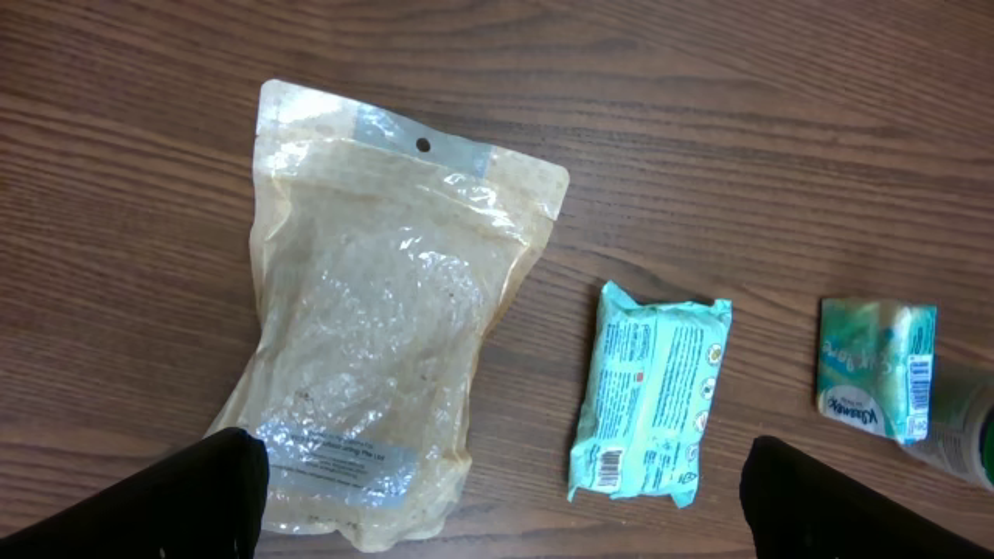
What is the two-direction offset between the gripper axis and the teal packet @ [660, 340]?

Right 3.5 inches, down 3.1 inches

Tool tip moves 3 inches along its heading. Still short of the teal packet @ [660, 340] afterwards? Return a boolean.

True

